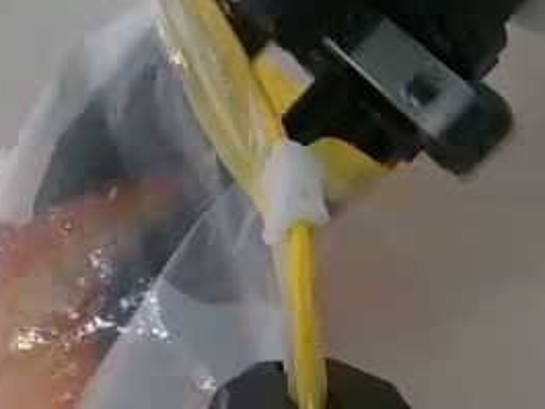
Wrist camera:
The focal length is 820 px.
(1) distance from camera to the spot at pixel (371, 75) (m)?
Solution: It's roughly 0.146 metres from the lens.
(2) What's the camera depth reading for the spot at pixel (258, 81) (m)?
Solution: The depth is 0.152 metres.
(3) Compute the depth of the spot at pixel (214, 27) in camera coordinates. I need it in m.
Solution: Looks like 0.158 metres.
(4) Is the camera more than 0.1 metres away from the spot at pixel (73, 309)? Return a boolean.
Solution: true
